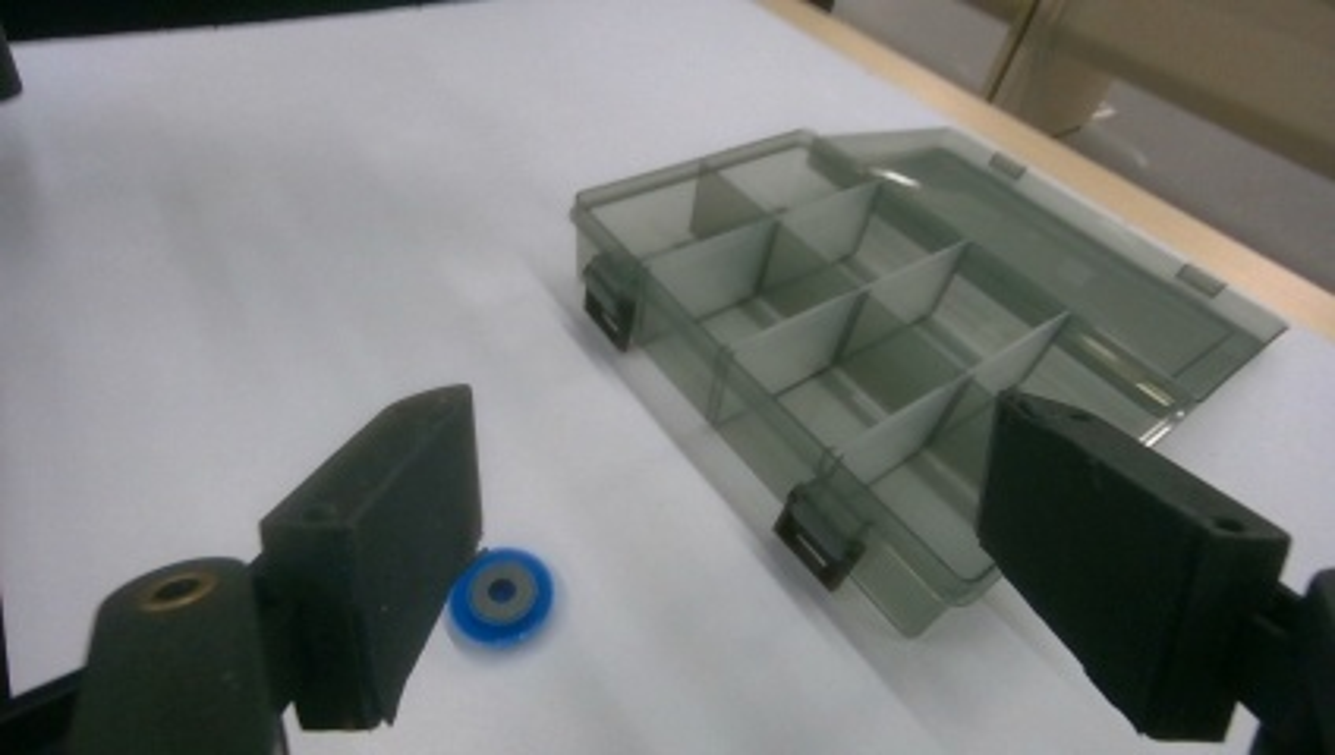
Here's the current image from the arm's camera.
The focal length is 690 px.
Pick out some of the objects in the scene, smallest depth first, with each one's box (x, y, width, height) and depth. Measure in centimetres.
- blue ring: [447, 547, 107, 101]; 18.6 cm
- clear plastic compartment box: [573, 129, 712, 506]; 25.2 cm

